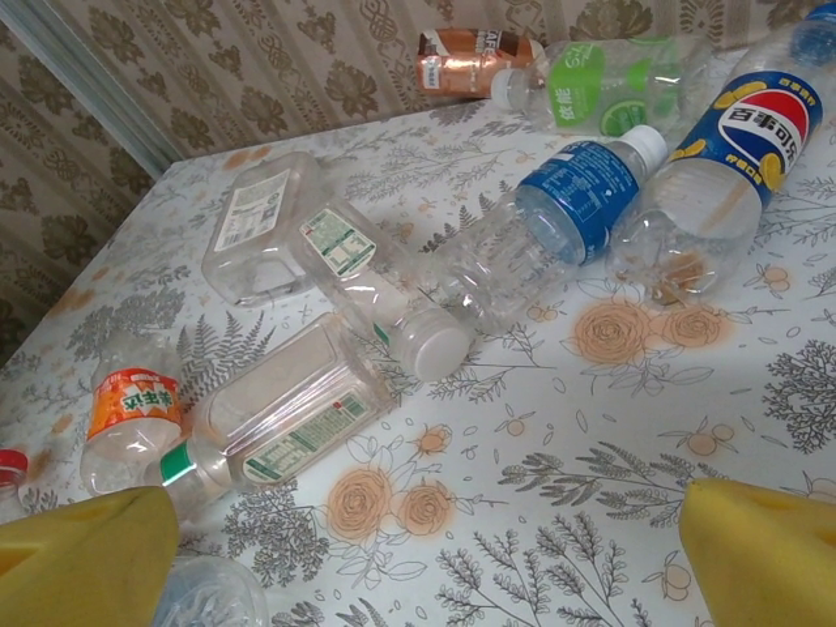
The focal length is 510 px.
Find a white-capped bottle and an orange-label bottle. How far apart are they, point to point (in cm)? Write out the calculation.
White-capped bottle: at (550, 225), depth ~ 28.5 cm
Orange-label bottle: at (135, 392), depth ~ 34.6 cm
Gap in the image plane ~ 28.7 cm
Depth gap = 34.6 - 28.5 = 6.1 cm
Distance = sqrt(gap in the image plane**2 + depth gap**2) = sqrt(28.7**2 + 6.1**2) = 29.3 cm
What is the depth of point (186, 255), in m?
0.54
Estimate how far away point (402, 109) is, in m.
0.58
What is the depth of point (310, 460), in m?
0.30
